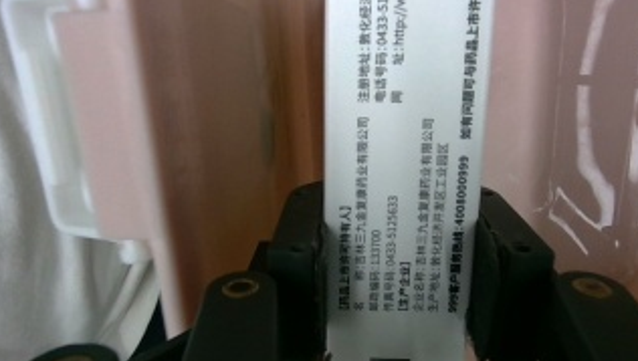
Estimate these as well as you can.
Tell me the distance between the surface at (556, 101) and the surface at (87, 69).
a) 6.7 in b) 13.9 in
a

quick q: the surface at (461, 251) farther from cam than the surface at (556, 101)?
a) Yes b) No
b

ok so the surface at (93, 128) and the surface at (568, 69), which one is further away from the camera in this shot
a) the surface at (93, 128) b) the surface at (568, 69)
b

Can you measure the surface at (461, 251) to the surface at (568, 69)?
a) 3.1 in b) 5.1 in c) 14.0 in d) 8.4 in
b

What distance is there between the surface at (429, 63) and the surface at (29, 67)?
a) 2.9 in b) 4.1 in
a

Estimate the camera's range to the surface at (429, 63).
a) 0.7 in b) 1.4 in c) 0.4 in d) 2.8 in
d

